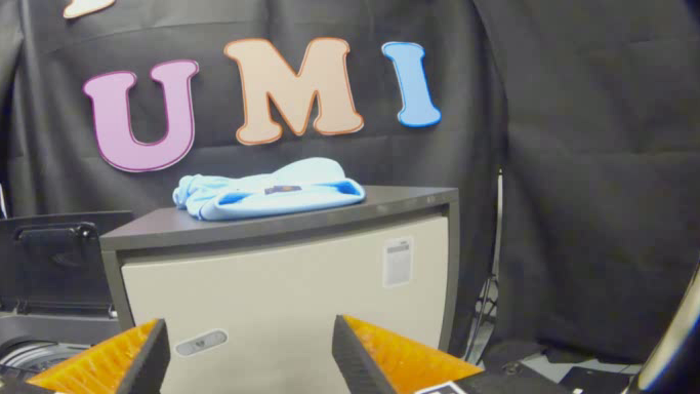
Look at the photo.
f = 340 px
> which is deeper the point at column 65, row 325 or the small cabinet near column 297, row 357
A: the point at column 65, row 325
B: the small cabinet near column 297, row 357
A
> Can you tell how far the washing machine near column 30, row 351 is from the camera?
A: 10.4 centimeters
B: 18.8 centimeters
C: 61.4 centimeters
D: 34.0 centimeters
D
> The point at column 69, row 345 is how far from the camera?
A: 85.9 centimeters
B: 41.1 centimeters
B
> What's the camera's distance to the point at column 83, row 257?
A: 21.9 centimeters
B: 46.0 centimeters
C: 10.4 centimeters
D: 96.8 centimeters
B
